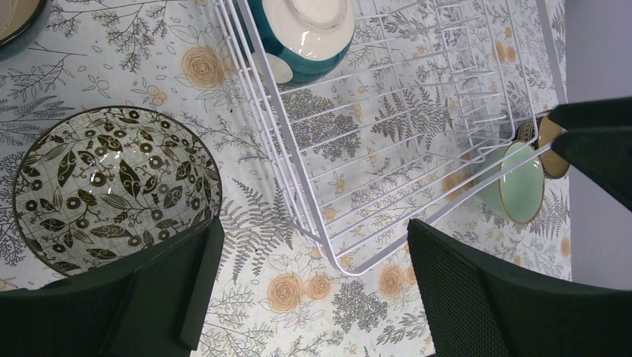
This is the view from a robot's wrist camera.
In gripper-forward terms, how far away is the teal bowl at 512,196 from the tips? Around 211mm.
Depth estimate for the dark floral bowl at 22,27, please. Around 210mm.
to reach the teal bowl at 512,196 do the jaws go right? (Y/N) Y.
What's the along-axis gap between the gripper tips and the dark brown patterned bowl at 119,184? Around 74mm.
